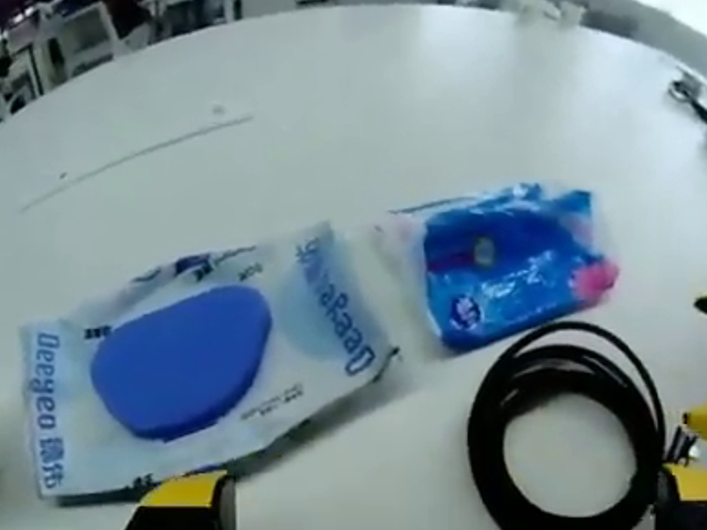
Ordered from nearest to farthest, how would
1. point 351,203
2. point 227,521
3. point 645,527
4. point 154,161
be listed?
1. point 227,521
2. point 645,527
3. point 351,203
4. point 154,161

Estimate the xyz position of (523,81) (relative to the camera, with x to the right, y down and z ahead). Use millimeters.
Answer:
(215, -259, 452)

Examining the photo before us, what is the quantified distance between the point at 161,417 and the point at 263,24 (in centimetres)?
77.2

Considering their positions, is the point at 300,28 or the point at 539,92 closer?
the point at 539,92

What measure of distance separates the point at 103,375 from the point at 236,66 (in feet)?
1.526

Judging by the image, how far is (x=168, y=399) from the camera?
16.5cm

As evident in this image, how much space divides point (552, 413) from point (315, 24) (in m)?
0.747

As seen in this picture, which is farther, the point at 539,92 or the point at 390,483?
the point at 539,92

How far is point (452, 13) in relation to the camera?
75.2cm

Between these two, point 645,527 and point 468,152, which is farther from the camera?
point 468,152

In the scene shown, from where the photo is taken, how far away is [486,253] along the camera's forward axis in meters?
0.214

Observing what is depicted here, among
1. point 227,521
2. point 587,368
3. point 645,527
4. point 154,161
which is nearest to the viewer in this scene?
point 227,521

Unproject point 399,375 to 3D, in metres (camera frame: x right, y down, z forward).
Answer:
(0.021, 0.053, 0.182)

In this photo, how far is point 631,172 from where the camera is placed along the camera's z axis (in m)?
0.313

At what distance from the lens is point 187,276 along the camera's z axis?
223 millimetres

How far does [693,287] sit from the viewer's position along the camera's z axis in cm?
21.2

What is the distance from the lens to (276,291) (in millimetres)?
209

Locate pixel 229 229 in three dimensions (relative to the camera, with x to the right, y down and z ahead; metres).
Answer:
(-0.086, -0.026, 0.257)

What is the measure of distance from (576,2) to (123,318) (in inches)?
97.77

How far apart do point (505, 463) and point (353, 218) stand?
176mm

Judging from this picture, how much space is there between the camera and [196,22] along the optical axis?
2.038 metres

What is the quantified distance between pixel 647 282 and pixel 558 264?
7.9 centimetres

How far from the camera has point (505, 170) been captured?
297 mm
